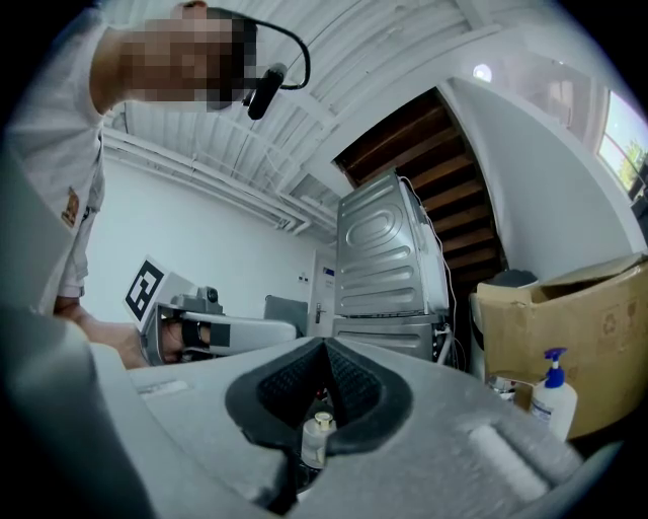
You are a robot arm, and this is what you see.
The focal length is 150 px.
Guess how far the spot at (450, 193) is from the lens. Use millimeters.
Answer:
1264
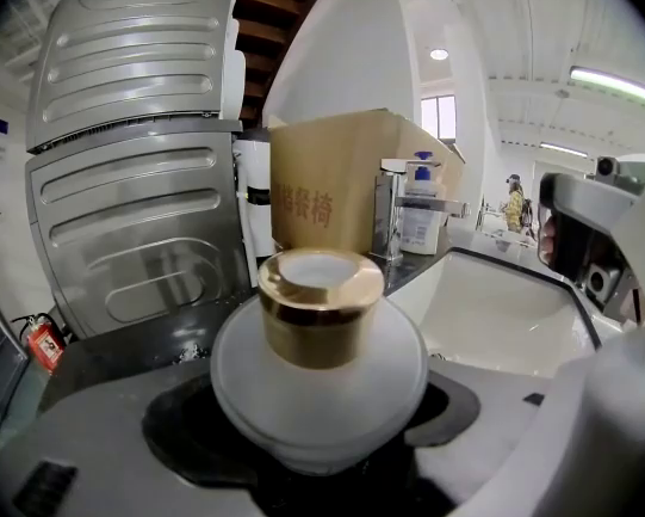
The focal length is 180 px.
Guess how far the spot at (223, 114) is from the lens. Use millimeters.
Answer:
346
